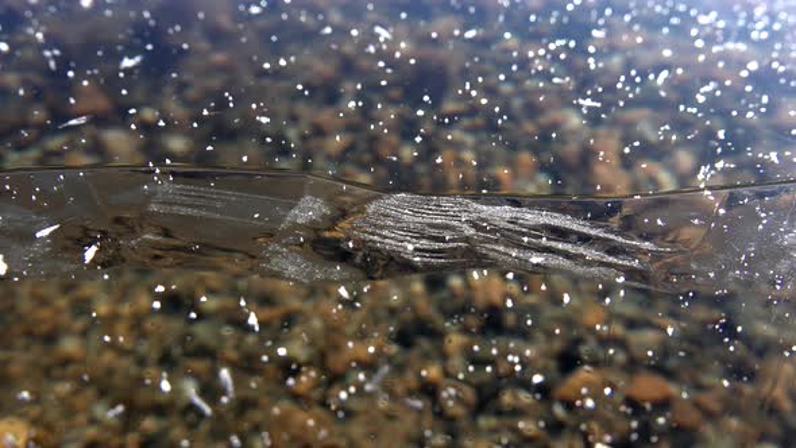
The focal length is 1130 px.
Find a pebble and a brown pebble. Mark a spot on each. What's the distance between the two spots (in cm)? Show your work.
Pebble: pixel (649, 389), depth ≈ 65.5 cm
Brown pebble: pixel (580, 385), depth ≈ 65.3 cm
Offset across the image ≈ 4.0 cm
Depth offset = 65.5 - 65.3 = 0.2 cm
Distance = √(offset across the image² + depth offset²) = √(4.0² + 0.2²) = 4.0 cm
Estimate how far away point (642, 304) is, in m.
0.695
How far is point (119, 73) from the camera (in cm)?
72.4
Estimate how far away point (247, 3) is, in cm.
76.1
